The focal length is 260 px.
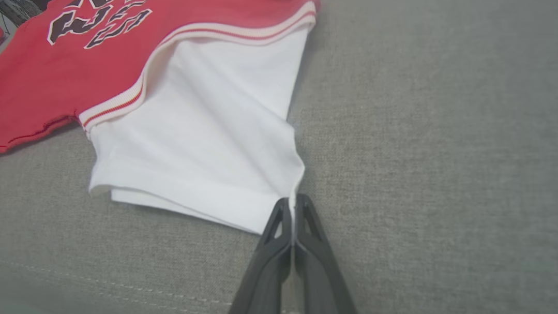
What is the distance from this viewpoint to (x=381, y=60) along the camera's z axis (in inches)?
4.38

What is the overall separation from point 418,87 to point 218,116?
89mm

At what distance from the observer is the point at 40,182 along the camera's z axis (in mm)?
172

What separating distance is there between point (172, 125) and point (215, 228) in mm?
60

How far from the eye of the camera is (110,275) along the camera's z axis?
12.2 cm

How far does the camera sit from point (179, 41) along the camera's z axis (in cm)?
14.3

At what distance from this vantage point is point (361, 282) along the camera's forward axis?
8.3cm

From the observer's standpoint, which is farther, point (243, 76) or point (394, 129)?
point (243, 76)

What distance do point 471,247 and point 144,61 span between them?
0.195 meters

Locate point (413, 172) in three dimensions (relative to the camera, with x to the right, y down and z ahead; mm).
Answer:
(48, 5, 89)

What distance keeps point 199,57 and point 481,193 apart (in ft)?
0.450

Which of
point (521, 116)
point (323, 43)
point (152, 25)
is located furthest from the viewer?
point (152, 25)

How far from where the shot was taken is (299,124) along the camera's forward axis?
11.4cm

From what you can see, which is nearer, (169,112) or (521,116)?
(521,116)

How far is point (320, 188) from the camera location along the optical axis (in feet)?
0.327

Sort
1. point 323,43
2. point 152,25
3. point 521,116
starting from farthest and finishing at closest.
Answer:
point 152,25
point 323,43
point 521,116

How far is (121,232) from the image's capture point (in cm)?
13.0

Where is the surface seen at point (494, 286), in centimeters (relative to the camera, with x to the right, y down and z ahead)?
(6.2, 3.8, 7.0)

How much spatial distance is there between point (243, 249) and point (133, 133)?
0.087 m

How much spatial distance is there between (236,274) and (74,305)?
93 mm

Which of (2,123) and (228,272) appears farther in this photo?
(2,123)

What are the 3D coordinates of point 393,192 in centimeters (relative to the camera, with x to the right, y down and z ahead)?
(4.0, 1.3, 8.9)

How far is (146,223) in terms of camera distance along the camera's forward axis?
0.127m
